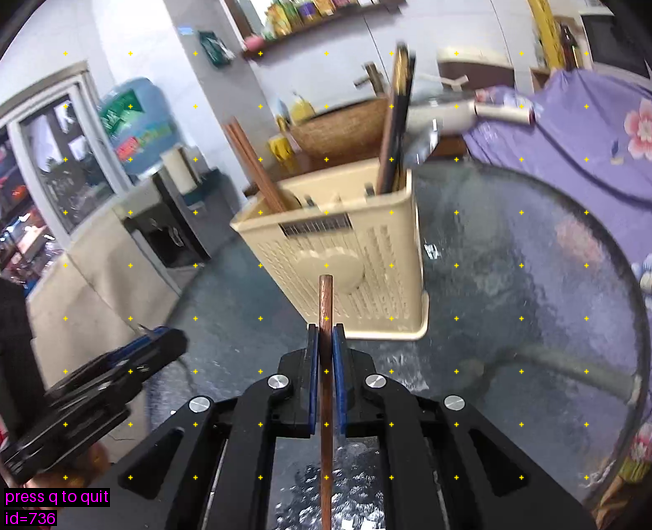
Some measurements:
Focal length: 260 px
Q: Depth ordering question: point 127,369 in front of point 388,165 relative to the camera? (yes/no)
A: yes
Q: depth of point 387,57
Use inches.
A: 31.5 inches
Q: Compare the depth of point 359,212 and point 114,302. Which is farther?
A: point 114,302
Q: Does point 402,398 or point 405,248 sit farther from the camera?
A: point 405,248
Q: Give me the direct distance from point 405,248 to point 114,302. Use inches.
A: 45.5 inches
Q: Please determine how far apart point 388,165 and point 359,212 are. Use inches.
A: 2.3 inches
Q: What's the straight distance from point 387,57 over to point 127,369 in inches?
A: 48.5 inches
